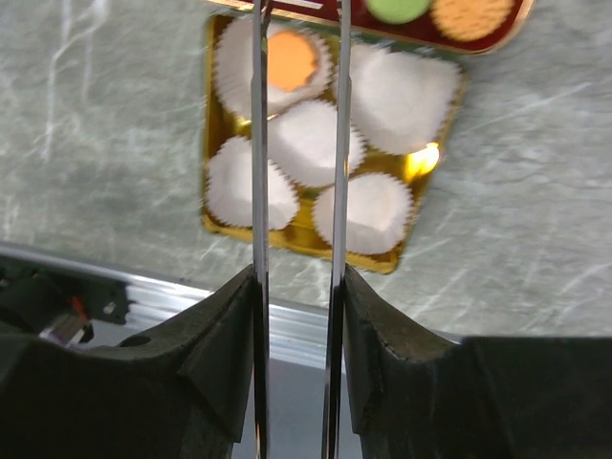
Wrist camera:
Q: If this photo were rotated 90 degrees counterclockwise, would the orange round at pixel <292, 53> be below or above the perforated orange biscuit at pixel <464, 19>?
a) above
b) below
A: b
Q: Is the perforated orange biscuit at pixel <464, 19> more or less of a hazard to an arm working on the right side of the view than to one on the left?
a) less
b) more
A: b
